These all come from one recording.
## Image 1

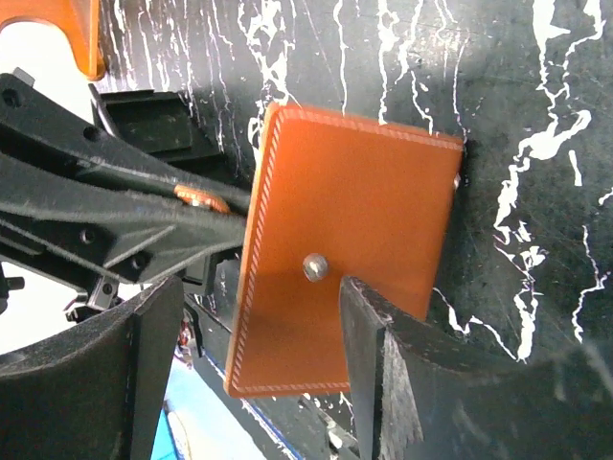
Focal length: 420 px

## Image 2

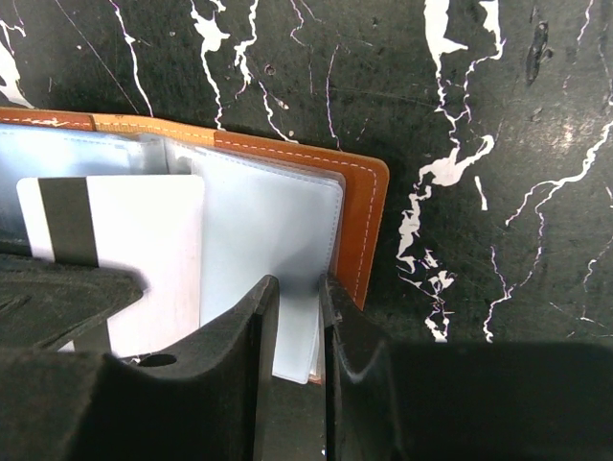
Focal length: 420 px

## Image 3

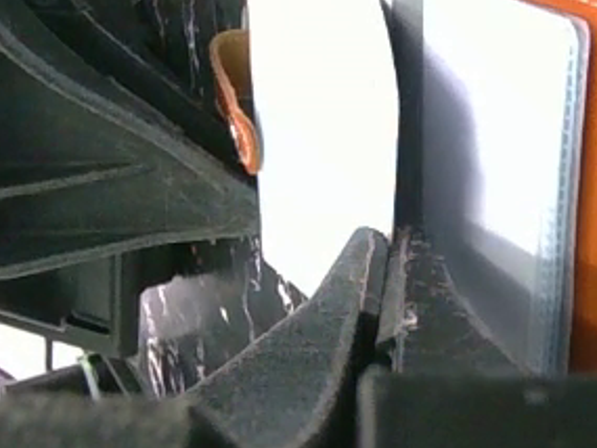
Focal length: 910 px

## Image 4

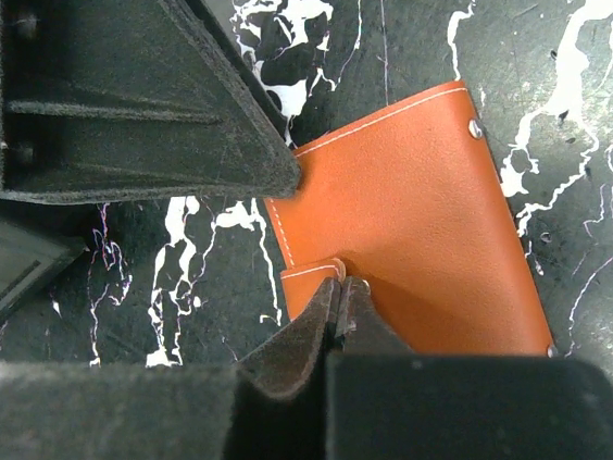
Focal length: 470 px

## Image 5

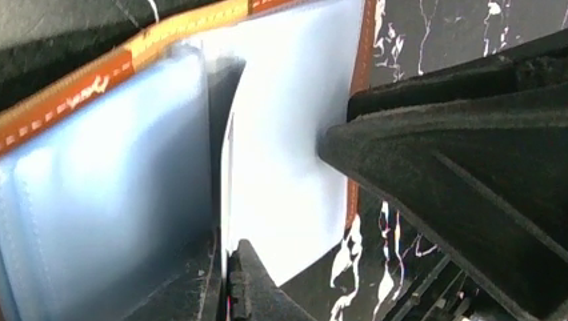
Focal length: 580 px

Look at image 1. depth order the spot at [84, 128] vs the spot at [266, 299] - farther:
spot at [84, 128]
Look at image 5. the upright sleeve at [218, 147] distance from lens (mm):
141
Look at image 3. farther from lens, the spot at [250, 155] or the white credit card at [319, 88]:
spot at [250, 155]
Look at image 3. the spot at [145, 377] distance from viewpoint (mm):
520
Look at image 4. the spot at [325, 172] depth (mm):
159
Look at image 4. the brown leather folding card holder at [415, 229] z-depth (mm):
145
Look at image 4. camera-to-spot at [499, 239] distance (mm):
135
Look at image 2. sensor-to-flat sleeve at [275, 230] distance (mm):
144
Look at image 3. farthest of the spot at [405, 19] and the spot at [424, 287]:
spot at [405, 19]
